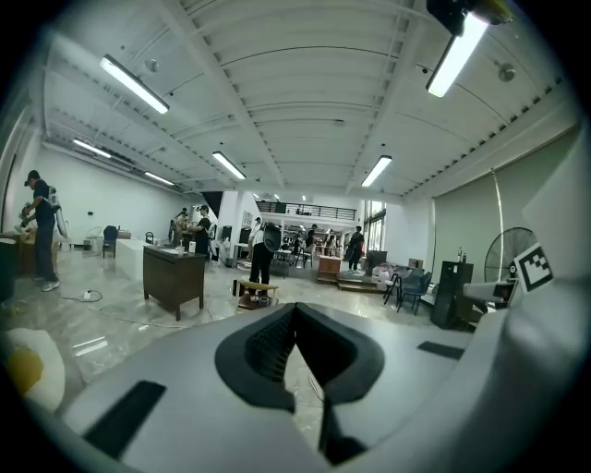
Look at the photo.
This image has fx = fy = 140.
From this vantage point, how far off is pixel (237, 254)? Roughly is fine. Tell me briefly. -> About 4.5 meters.
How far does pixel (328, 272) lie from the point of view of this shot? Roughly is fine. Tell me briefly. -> Close to 3.8 meters.
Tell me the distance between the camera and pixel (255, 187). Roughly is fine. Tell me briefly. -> 4.4 meters from the camera.
